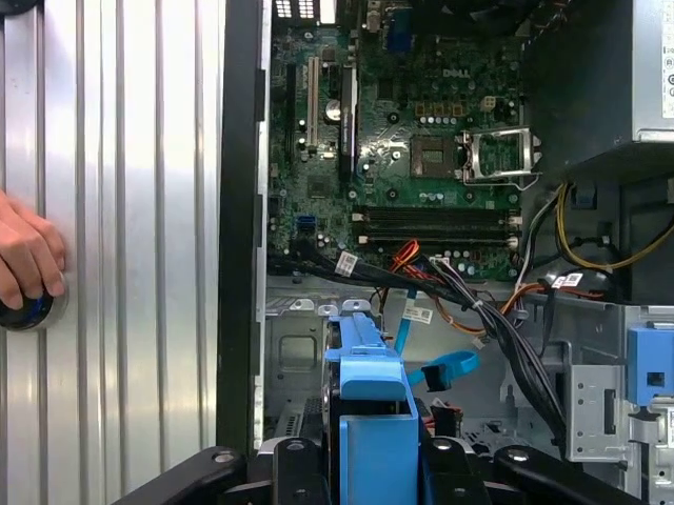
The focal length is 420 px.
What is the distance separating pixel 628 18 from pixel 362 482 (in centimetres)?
33.1

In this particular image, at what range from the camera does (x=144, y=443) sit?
0.416 m

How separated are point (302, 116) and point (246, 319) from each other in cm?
23.1

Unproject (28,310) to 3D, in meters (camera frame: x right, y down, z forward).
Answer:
(-0.283, 0.050, 0.383)

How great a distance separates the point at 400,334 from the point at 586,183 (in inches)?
9.32

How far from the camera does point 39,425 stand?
0.414 metres

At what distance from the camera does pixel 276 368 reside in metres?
0.413

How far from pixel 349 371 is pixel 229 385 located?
5.70 inches

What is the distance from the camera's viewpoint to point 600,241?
1.358 ft

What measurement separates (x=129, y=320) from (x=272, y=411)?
0.170m

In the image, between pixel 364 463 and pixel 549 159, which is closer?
pixel 364 463

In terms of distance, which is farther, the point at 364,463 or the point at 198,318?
the point at 198,318

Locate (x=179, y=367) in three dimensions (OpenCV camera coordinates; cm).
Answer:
(-15.5, 11.1, 41.8)

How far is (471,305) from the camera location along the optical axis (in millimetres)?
342

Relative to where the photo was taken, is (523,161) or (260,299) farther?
(523,161)

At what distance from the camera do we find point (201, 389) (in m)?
0.420

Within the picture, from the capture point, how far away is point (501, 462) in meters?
0.107

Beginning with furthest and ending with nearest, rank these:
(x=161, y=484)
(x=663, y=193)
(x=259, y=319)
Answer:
(x=663, y=193) → (x=259, y=319) → (x=161, y=484)

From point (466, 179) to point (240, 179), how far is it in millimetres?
243

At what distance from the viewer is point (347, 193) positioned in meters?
0.405

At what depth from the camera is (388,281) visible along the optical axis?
0.335 metres

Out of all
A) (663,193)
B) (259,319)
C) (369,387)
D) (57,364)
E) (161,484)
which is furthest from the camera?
(57,364)

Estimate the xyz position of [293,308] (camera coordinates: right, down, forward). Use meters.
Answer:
(-0.025, 0.032, 0.259)
